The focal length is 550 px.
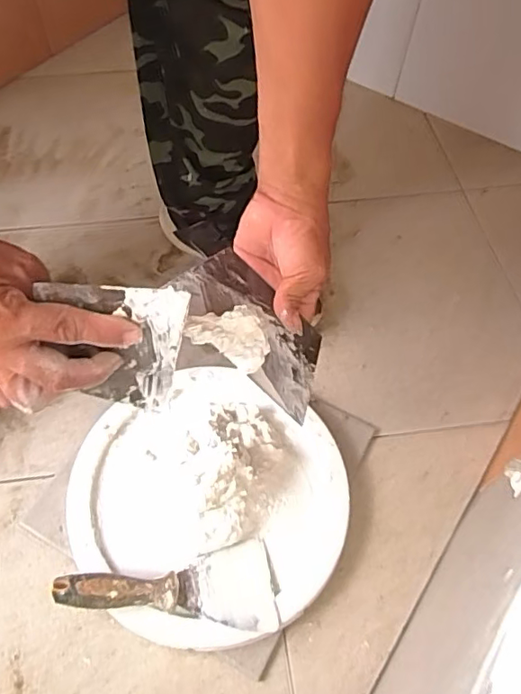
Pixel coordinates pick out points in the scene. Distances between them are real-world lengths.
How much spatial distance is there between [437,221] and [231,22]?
1.698ft

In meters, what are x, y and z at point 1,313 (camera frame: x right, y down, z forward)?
(-0.153, -0.020, 0.319)

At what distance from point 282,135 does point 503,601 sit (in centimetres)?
35.2

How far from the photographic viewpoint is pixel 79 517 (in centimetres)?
58.4

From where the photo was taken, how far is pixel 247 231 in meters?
0.46

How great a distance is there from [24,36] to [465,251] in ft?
3.02

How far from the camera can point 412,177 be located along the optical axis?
95.8 centimetres

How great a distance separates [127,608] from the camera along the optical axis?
1.786ft

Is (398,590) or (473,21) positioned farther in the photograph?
(473,21)

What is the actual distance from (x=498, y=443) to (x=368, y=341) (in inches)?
7.89

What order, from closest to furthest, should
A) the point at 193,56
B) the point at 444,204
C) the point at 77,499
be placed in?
the point at 193,56 < the point at 77,499 < the point at 444,204

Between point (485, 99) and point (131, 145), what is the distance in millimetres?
636

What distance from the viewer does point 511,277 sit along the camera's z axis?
2.726 ft

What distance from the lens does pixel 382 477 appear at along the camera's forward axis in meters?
0.65

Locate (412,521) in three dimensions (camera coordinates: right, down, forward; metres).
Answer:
(0.170, 0.196, 0.625)

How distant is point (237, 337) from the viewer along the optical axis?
0.41 metres

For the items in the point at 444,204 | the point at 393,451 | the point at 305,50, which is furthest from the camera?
the point at 444,204

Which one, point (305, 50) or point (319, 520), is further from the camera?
point (319, 520)

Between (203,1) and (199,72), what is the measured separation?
0.07 m

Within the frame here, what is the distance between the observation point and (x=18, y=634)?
545mm

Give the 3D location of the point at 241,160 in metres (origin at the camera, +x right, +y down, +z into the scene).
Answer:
(-0.023, -0.222, 0.654)

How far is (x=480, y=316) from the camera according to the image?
786 millimetres

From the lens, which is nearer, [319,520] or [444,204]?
[319,520]
